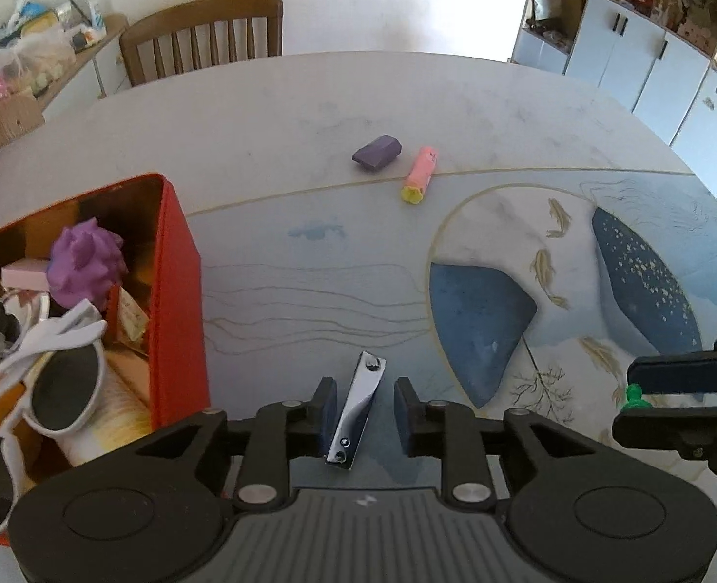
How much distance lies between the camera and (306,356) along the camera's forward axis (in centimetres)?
18.3

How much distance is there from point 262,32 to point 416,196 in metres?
0.886

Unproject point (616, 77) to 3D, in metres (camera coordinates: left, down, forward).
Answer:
(-1.605, -1.357, 1.561)

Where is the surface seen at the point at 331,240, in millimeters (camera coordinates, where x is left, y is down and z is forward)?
(17, -32, 229)

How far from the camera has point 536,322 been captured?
202 mm

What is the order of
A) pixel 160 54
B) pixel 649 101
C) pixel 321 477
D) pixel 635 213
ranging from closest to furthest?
pixel 321 477 → pixel 635 213 → pixel 160 54 → pixel 649 101

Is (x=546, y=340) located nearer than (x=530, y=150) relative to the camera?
Yes

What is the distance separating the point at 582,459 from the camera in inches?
2.42

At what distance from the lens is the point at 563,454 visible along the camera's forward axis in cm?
7.4

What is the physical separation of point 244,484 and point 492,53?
1.471 metres

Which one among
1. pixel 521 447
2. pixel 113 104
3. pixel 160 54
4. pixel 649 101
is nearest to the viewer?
pixel 521 447

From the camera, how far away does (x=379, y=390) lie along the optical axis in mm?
174

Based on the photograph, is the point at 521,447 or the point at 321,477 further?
the point at 321,477

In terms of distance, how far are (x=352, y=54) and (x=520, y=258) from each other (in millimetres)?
380

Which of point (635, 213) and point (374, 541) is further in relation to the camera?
point (635, 213)

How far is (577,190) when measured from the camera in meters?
0.286

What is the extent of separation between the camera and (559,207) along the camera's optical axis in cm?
26.8

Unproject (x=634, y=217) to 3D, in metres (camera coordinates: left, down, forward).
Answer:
(-0.268, -0.074, 0.276)

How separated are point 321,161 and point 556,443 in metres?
0.257

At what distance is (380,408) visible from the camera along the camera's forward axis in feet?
0.555

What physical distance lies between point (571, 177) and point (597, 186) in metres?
0.031

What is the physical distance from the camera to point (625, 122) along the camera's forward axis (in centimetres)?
42.2

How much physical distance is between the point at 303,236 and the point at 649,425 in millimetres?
212
